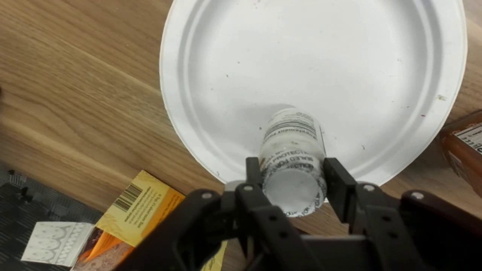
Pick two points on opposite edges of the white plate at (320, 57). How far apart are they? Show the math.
Physical size: about 21.6 cm
Edge pixels: (162, 92), (457, 92)
Apparent size = 457 - 162 = 295 px
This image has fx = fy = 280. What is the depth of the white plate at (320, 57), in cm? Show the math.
Depth = focal length * physical size / apparent size = 280 * 21.6 / 295 = 20.5 cm
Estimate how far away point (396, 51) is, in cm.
20.0
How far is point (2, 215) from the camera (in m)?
0.440
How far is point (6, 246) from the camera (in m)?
0.403
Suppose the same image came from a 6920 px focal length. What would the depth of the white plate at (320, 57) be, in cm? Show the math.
Depth = focal length * physical size / apparent size = 6920 * 21.6 / 295 = 506.7 cm
